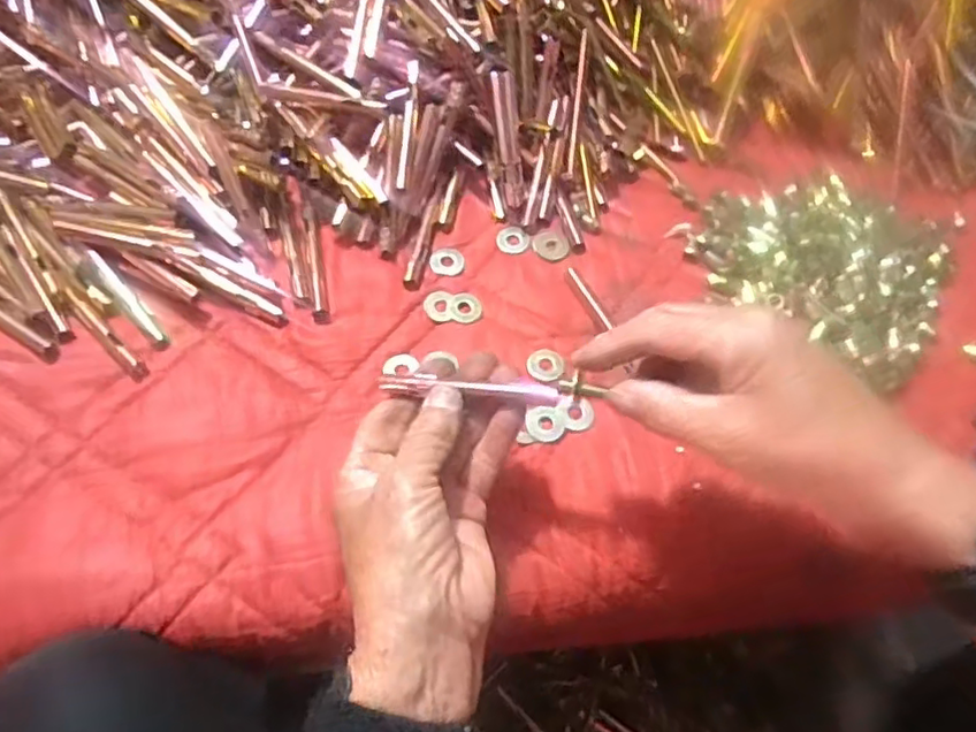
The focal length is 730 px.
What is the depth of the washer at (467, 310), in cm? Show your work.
Opposite edges: (448, 308), (482, 308)
Real size ~ 2.1 cm
Size in pixels = 482 - 448 = 34 px
Distance = focal length * real size / size in pixels = 730 * 2.1 / 34 = 45.1 cm
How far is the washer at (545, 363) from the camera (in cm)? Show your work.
Opposite edges: (526, 365), (565, 365)
Real size ~ 2.3 cm
Size in pixels = 565 - 526 = 39 px
Distance = focal length * real size / size in pixels = 730 * 2.3 / 39 = 43.1 cm
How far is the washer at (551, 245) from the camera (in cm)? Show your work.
Opposite edges: (531, 245), (570, 246)
Real size ~ 2.6 cm
Size in pixels = sqrt((570 - 531)**2 + (246 - 245)**2) = 39 px
Distance = focal length * real size / size in pixels = 730 * 2.6 / 39 = 48.7 cm
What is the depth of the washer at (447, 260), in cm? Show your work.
Opposite edges: (428, 262), (465, 262)
Real size ~ 2.4 cm
Size in pixels = 465 - 428 = 37 px
Distance = focal length * real size / size in pixels = 730 * 2.4 / 37 = 47.4 cm
